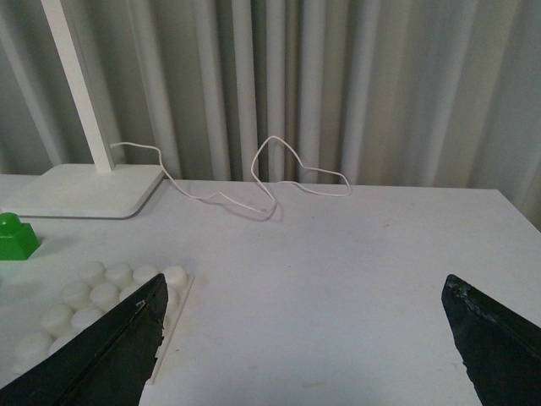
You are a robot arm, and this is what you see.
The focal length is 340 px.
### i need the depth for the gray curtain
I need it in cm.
54.0 cm

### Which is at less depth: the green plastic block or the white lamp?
the green plastic block

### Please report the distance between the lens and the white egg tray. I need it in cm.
34.6 cm

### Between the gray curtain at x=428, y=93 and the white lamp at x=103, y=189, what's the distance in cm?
55.0 cm

